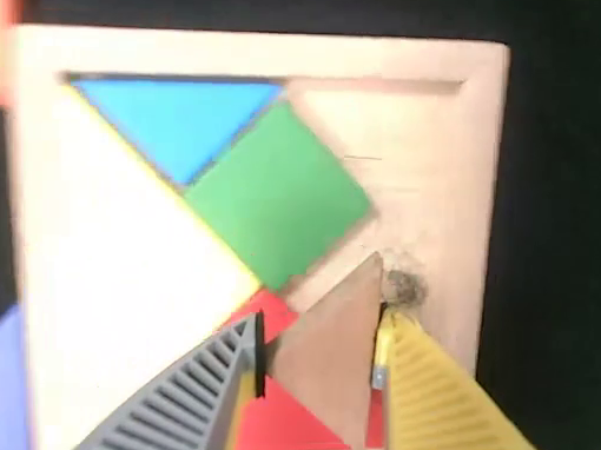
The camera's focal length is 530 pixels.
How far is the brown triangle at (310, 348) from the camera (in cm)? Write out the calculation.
Real size ≈ 2.2 cm
Edges: (272, 344), (372, 355)
Size in pixels = √((372 - 272)² + (355 - 344)²) = 101 px
Distance from the camera = focal length · real size / size in pixels = 530 · 2.2 / 101 = 11.5 cm
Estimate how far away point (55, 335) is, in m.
0.137
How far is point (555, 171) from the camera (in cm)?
15.3
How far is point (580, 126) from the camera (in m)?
0.152
